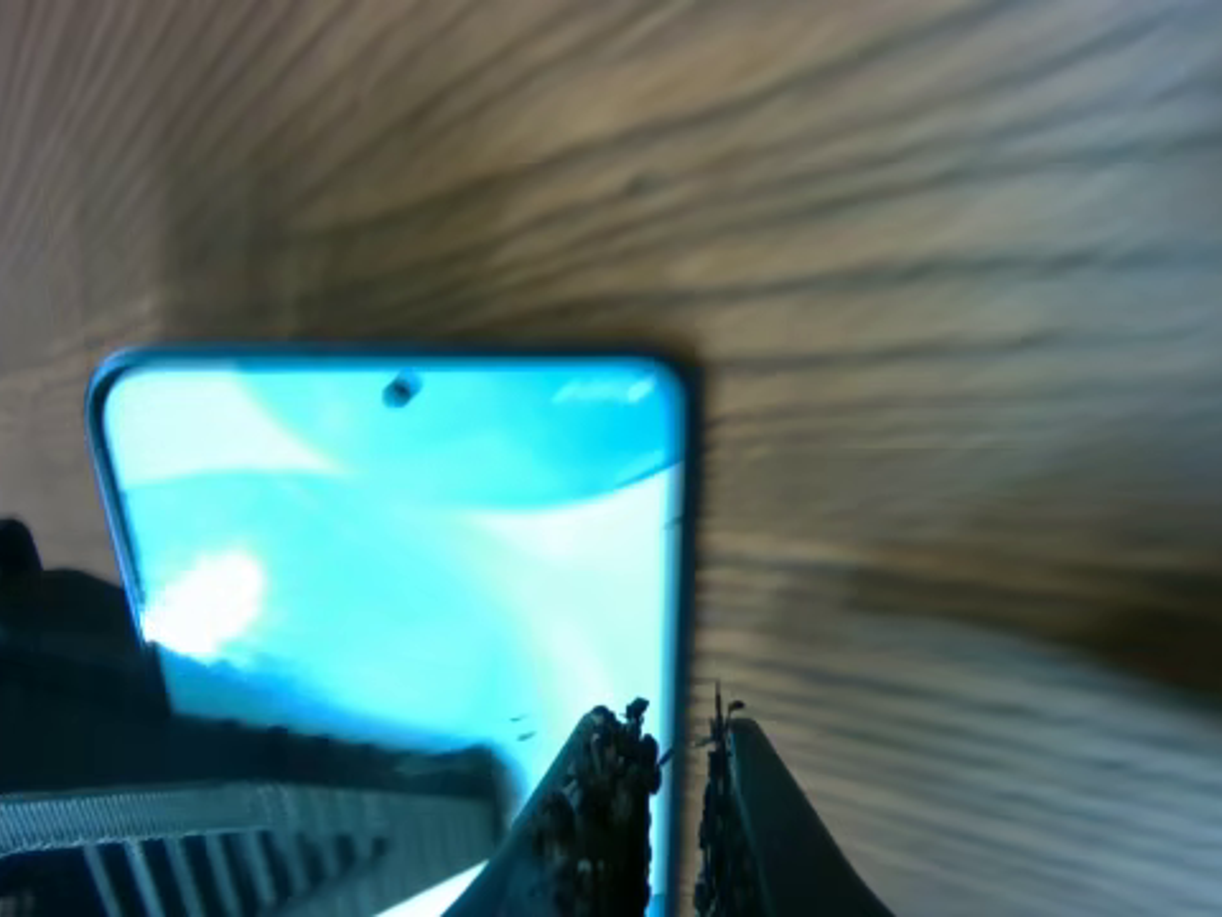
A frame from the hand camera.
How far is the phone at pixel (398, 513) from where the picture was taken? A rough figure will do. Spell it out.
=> eleven centimetres
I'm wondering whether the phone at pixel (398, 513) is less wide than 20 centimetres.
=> yes
